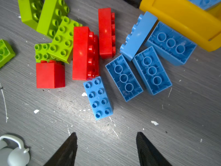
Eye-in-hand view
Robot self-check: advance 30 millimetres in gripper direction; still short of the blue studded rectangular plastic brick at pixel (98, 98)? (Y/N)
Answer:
Y.
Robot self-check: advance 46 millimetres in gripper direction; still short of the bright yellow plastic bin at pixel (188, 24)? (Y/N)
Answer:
Y.
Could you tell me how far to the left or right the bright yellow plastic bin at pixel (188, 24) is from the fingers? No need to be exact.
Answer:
It comes to 11 centimetres right.
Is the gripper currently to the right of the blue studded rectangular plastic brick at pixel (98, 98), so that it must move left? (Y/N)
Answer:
Y.
